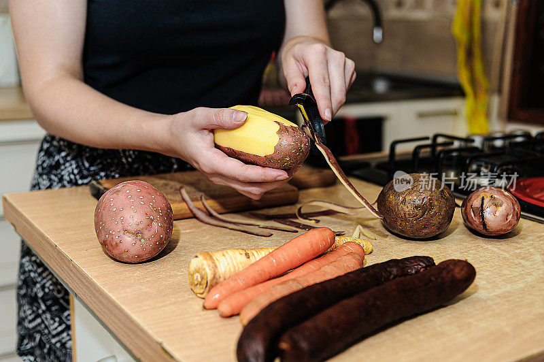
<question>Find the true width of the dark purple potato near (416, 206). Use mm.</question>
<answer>73mm, roughly.</answer>
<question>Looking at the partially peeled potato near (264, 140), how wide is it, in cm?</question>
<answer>Best guess: 6.1cm.</answer>
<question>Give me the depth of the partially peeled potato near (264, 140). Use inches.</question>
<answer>36.8in from the camera.</answer>
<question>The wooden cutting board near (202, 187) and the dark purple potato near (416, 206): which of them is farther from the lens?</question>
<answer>My answer is the wooden cutting board.</answer>
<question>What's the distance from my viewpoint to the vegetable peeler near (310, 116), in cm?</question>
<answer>It's 101.5cm away.</answer>
